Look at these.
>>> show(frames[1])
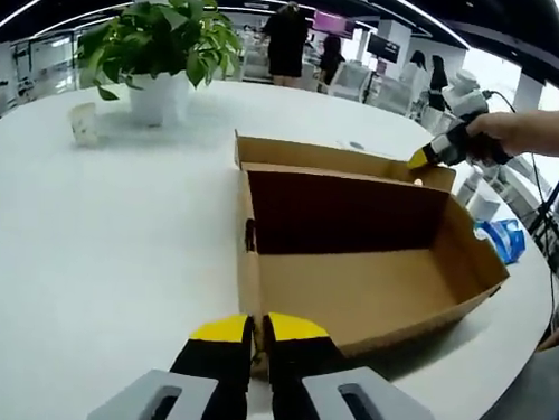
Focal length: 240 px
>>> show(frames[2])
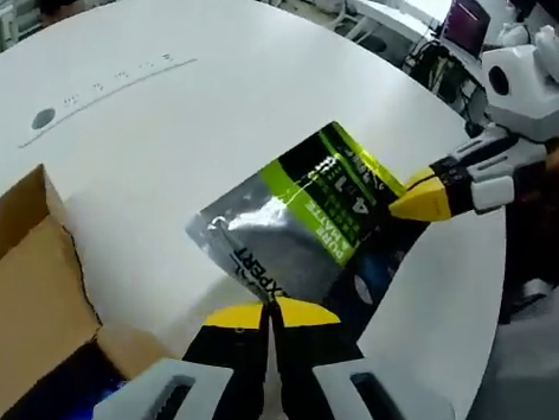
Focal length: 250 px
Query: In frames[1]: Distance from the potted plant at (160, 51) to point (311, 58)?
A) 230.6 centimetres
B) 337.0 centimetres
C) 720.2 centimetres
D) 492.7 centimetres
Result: B
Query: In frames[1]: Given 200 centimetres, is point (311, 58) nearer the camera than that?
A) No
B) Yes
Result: A
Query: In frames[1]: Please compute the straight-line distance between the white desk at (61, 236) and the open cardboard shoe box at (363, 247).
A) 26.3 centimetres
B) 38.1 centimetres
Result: B
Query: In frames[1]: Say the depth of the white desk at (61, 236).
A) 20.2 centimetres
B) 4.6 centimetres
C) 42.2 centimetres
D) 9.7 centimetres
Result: A
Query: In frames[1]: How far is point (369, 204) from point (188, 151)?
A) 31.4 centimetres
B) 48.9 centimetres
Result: A
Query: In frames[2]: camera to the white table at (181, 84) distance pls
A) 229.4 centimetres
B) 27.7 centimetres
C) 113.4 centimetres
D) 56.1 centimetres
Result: B
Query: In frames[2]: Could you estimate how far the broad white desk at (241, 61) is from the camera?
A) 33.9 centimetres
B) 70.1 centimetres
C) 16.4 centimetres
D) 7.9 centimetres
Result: A
